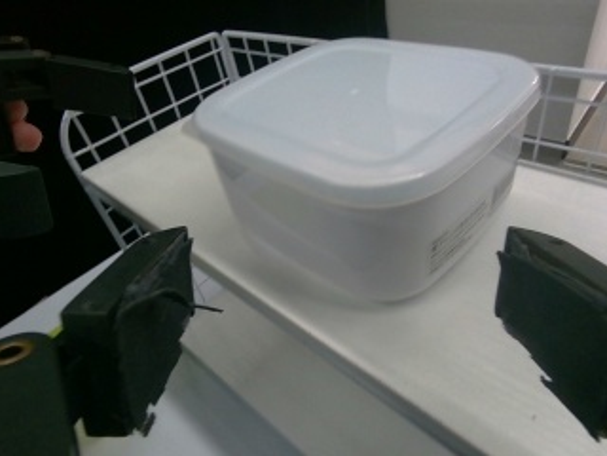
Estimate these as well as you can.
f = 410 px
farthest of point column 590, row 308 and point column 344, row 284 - Point column 344, row 284.
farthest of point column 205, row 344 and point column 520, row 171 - Point column 205, row 344.
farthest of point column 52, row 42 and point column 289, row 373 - Point column 52, row 42.
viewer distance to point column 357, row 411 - 0.322 m.
